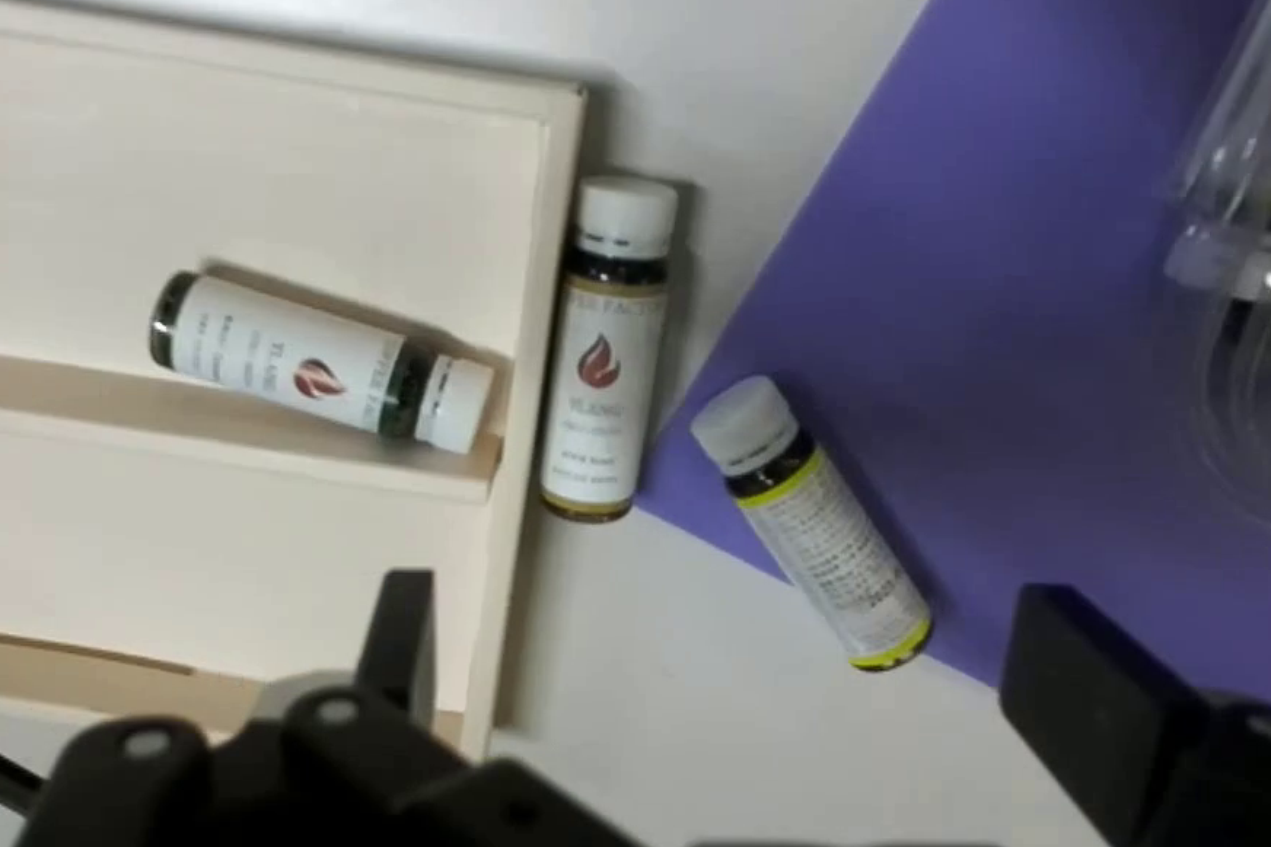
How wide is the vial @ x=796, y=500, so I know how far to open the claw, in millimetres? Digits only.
23
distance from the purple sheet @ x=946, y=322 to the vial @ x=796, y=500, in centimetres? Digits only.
5.4
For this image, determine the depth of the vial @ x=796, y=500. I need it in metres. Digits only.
0.244
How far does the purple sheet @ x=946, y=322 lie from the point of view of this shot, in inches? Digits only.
9.7
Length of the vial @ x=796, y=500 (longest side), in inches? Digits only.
3.1
